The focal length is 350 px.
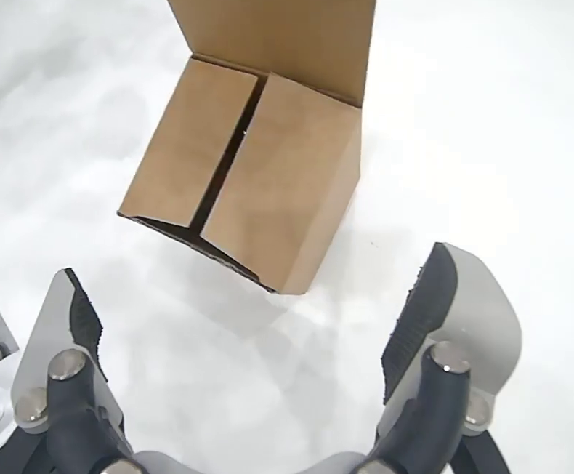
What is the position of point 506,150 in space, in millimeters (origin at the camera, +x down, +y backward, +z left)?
(-54, -225, -138)

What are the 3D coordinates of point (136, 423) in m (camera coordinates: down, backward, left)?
(0.123, -0.227, 0.099)

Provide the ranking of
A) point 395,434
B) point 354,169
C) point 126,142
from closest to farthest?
point 395,434
point 354,169
point 126,142

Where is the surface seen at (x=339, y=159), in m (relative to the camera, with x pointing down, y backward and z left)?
(-0.031, -0.145, -0.021)

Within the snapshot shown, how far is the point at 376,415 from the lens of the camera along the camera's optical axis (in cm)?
21.1

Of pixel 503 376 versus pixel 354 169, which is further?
pixel 354 169

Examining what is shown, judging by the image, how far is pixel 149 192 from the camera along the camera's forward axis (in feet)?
0.50

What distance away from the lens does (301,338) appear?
0.22 meters

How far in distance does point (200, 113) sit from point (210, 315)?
0.14 m

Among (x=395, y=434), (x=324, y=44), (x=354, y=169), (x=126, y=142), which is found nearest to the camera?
(x=395, y=434)

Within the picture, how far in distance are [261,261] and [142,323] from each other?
0.14 metres

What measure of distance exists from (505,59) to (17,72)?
0.40 metres

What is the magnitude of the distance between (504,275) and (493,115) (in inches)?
4.05

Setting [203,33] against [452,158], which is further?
[452,158]

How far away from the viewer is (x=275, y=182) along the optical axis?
145 millimetres

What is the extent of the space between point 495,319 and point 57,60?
1.194 feet

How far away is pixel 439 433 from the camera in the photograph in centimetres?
6.7

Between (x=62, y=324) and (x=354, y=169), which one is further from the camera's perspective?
(x=354, y=169)

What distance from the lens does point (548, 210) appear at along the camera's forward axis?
216mm

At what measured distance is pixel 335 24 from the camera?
0.12m

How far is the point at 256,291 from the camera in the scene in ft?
0.76

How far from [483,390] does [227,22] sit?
14.6 centimetres

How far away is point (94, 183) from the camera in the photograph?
26.0cm
